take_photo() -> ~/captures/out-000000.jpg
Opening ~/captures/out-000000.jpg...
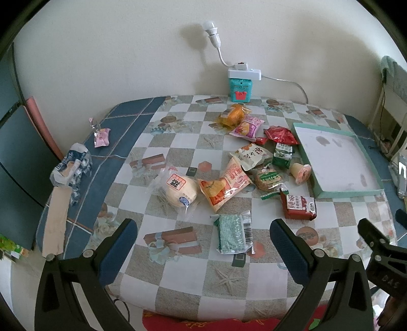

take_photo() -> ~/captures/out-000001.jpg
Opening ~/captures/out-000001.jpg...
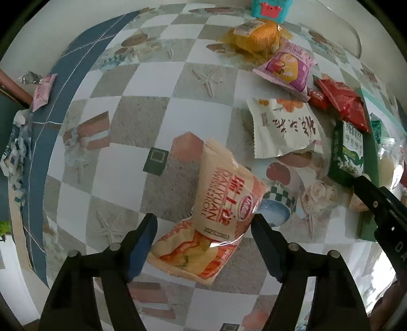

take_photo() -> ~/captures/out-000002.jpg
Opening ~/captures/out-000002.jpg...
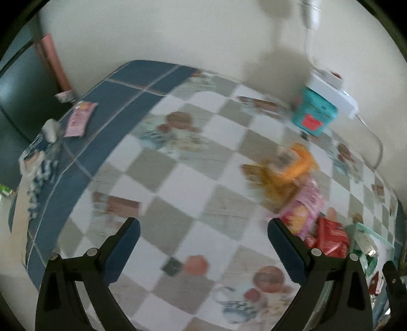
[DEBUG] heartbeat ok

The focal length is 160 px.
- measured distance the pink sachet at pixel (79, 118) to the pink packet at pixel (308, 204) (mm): 443
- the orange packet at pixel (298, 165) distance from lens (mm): 197
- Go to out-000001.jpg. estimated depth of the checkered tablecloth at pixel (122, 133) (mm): 149
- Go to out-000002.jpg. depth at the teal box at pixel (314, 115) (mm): 231
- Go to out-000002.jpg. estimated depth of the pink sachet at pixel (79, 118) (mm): 240
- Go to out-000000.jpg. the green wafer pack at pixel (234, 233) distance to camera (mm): 220
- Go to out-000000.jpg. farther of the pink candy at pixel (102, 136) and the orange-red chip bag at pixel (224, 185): pink candy
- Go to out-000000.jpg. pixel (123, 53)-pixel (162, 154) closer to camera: pixel (162, 154)
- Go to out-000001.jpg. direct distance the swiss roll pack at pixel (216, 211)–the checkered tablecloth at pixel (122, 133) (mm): 128
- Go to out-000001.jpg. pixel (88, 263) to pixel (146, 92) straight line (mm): 174
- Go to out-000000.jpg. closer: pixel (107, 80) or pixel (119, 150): pixel (119, 150)
